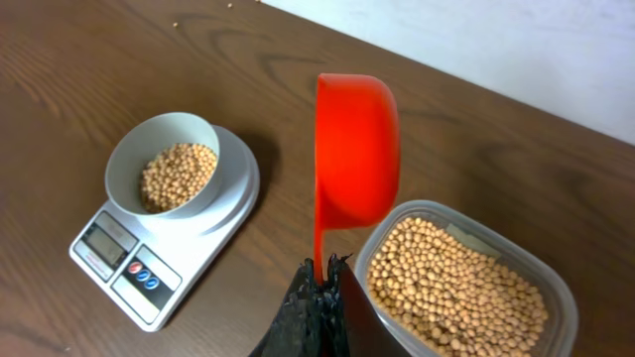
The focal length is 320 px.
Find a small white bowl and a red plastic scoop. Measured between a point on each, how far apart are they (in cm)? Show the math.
Small white bowl: at (173, 128), depth ≈ 36.0 cm
Red plastic scoop: at (355, 108), depth ≈ 10.3 cm
Gap in the image plane ≈ 17.5 cm
Depth gap = 36.0 − 10.3 = 25.7 cm
Total distance = √(gap in the image plane² + depth gap²) = √(17.5² + 25.7²) = 31.1 cm
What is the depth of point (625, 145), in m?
0.368
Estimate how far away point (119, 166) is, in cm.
33.8
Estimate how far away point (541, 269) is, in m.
0.254
